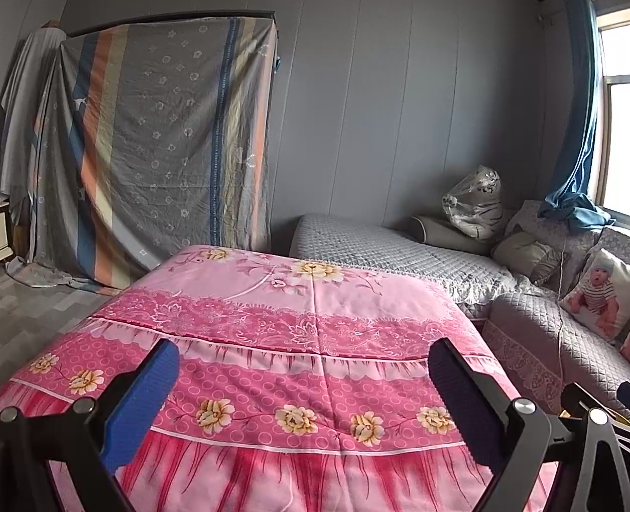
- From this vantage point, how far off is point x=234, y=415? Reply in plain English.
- In this image, the depth of point x=234, y=415 is roughly 29.8 cm.
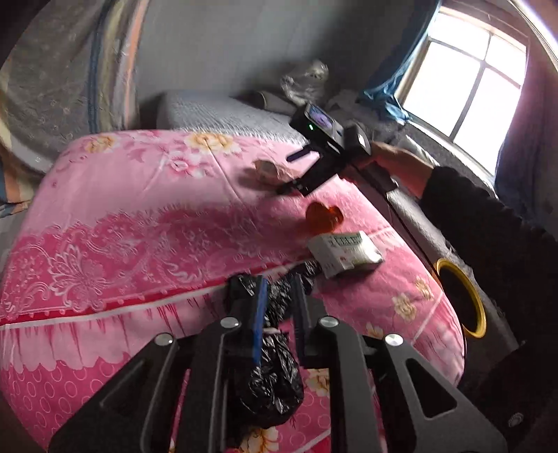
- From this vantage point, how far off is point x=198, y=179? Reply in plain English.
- In this image, the depth of point x=198, y=179 is roughly 32.5 cm.
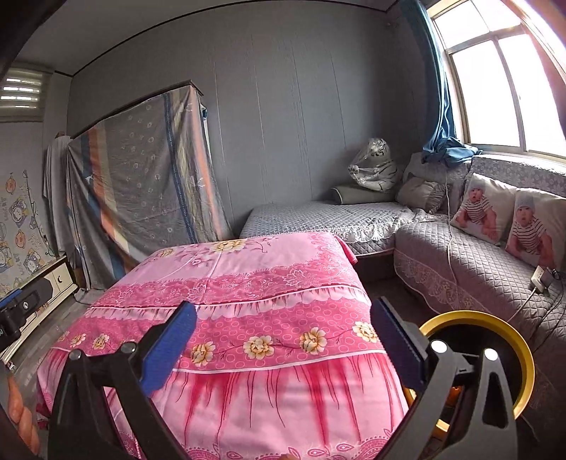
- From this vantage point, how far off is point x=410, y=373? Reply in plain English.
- In this image, the depth of point x=410, y=373 is roughly 6.0 cm.
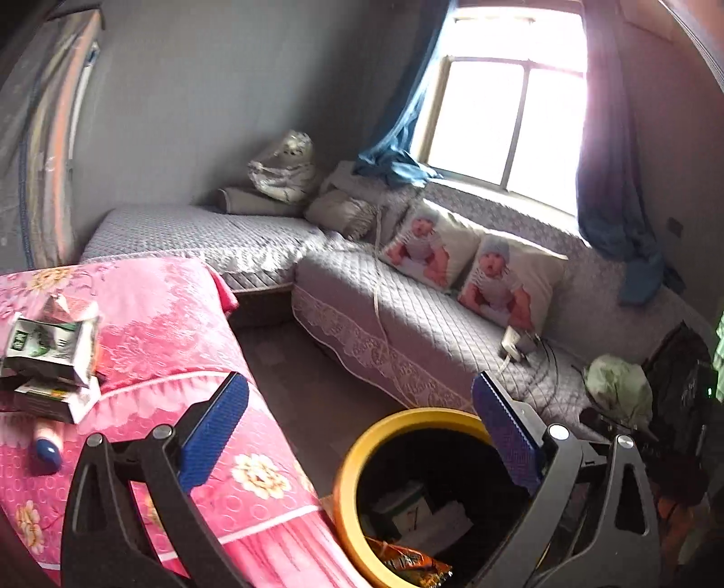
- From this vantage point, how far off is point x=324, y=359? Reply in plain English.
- In this image, the depth of point x=324, y=359 is roughly 119.9 cm.
